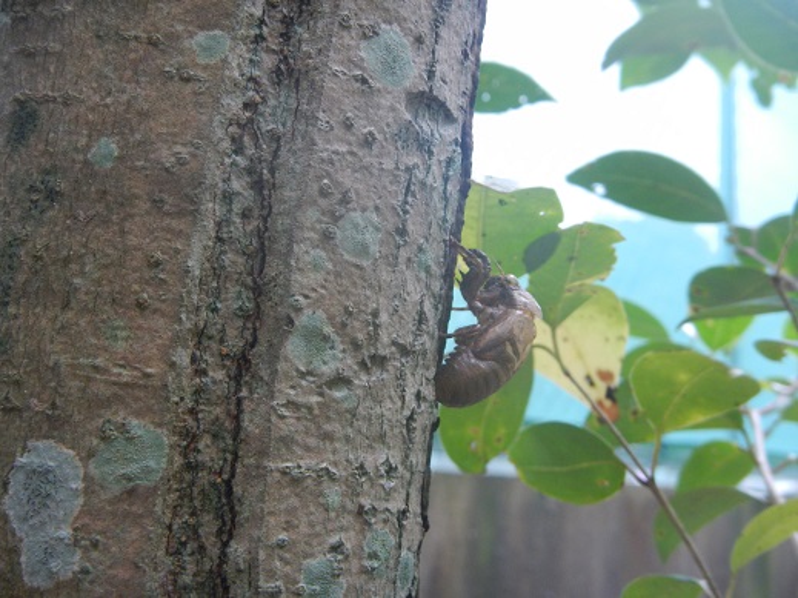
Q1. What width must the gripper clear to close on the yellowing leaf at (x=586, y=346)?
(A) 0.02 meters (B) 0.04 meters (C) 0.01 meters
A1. (A)

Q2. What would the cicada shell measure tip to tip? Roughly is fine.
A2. 0.03 meters

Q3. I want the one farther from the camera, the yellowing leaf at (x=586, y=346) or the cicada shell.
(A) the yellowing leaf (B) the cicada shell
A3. (A)

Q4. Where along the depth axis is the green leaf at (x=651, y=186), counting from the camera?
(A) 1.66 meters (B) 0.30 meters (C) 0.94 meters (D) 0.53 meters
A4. (B)

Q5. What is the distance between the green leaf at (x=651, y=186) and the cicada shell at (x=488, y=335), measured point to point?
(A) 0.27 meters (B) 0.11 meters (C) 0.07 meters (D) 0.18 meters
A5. (C)

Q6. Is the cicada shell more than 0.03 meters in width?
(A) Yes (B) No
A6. (B)

